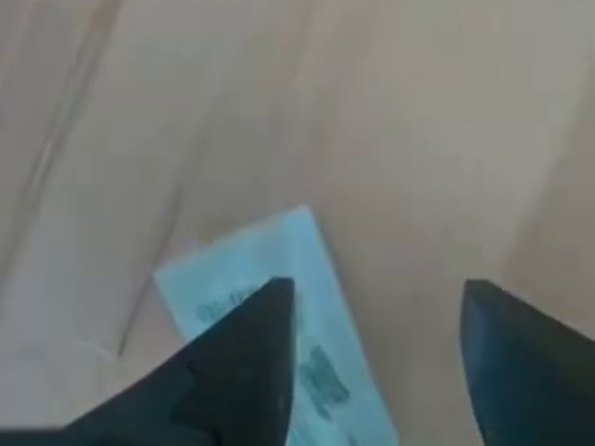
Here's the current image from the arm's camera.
Operator: Are the camera and pixel x=362, y=84 separated by more than 10 inches? Format: JSON
Robot: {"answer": false}
Operator: Estimate depth: pixel x=120, y=405. [inches] Format: JSON
Robot: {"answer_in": 2.5}
Operator: Please determine how far apart pixel x=48, y=353 and pixel x=527, y=173 are. [inches] Format: JSON
Robot: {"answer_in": 4.2}
Operator: Has pixel x=139, y=135 got more than 2.3 inches of space between it and the camera? Format: JSON
Robot: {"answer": true}
